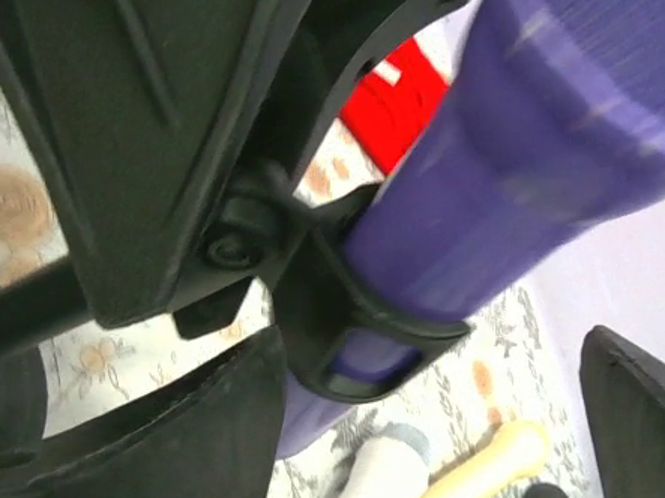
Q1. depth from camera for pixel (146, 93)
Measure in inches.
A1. Estimated at 4.7 in.

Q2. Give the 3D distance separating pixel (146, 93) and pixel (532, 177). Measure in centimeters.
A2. The distance is about 7.0 cm.

